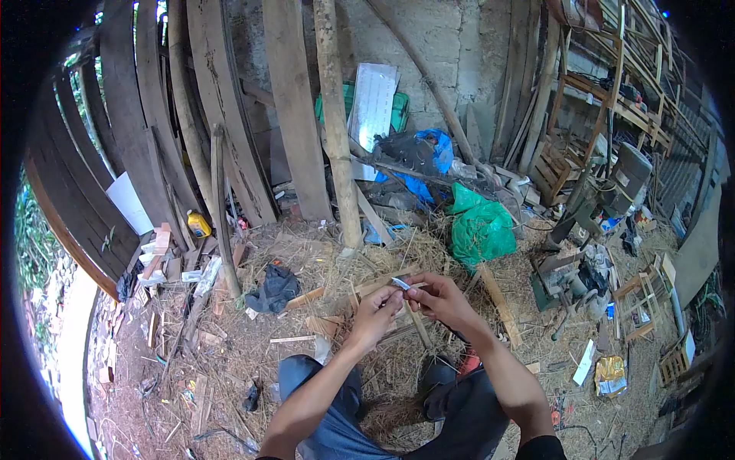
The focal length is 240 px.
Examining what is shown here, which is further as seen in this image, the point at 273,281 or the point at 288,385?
the point at 273,281

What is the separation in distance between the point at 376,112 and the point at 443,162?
1.491 ft

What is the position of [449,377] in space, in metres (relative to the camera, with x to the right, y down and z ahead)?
(0.249, 0.476, 0.670)

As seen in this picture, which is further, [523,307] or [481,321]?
[523,307]

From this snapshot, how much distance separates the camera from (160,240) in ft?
3.192

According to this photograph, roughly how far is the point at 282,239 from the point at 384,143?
2.346ft

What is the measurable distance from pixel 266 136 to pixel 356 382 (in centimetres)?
135.8

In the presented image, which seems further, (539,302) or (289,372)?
(539,302)

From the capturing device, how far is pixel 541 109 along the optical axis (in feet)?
3.532

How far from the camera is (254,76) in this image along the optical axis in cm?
95.3

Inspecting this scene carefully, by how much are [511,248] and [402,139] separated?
0.724 meters

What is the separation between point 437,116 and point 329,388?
5.074 ft

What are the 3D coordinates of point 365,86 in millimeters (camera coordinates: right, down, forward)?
(-62, -815, 1099)

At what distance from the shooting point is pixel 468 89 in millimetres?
1203

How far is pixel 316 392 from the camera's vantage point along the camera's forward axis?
30.4 cm

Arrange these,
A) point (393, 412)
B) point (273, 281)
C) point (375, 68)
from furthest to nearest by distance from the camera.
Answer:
1. point (375, 68)
2. point (273, 281)
3. point (393, 412)

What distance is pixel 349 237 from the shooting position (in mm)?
1013

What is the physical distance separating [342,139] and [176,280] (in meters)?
1.169

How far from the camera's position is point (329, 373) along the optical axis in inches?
12.49

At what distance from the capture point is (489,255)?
94.3cm

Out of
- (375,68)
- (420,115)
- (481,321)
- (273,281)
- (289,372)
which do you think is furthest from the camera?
(420,115)

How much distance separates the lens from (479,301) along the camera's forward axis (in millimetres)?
862

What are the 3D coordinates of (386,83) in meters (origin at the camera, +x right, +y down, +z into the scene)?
(0.055, -0.837, 1.100)
